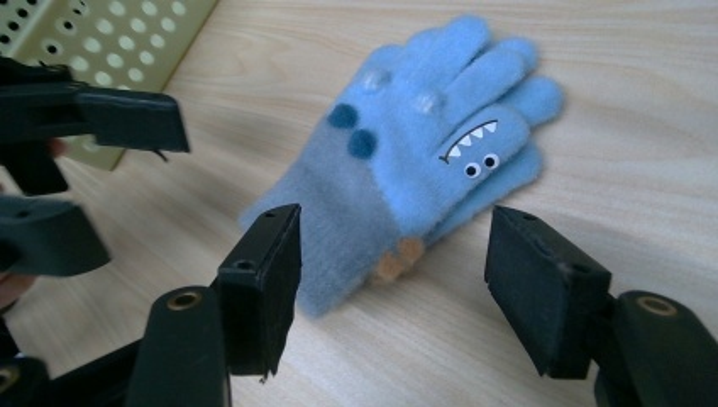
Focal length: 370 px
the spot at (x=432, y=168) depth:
14.3 cm.
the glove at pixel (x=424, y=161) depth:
14.5 cm.
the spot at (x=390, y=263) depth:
13.4 cm.
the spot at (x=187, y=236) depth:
21.3 cm.
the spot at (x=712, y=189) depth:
11.1 cm.
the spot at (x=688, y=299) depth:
10.5 cm.
